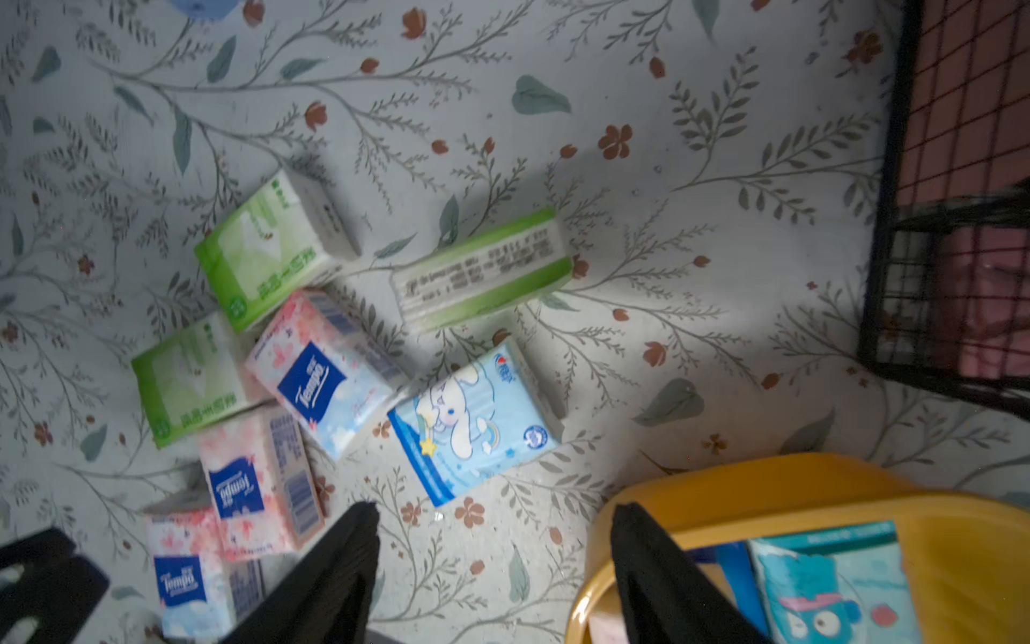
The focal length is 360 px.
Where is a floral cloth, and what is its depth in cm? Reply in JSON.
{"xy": [692, 124], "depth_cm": 17.8}
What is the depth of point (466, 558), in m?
0.210
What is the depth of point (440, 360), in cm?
20.9
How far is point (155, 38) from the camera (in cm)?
24.2
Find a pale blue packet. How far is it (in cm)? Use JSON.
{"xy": [480, 423], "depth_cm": 17.4}
